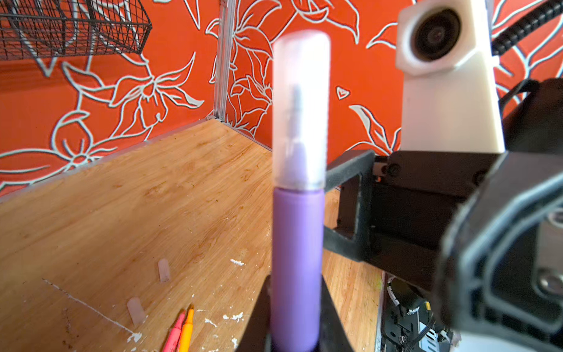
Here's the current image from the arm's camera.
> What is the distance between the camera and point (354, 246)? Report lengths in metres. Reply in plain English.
Point (354, 246) has a depth from the camera of 0.124m.
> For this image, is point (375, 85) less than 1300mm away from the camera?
Yes.
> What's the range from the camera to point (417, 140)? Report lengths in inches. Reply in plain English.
The camera sees point (417, 140) at a depth of 4.7in.
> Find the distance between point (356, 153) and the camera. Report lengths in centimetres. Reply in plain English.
Seen from the camera, point (356, 153) lies at a depth of 12.5cm.
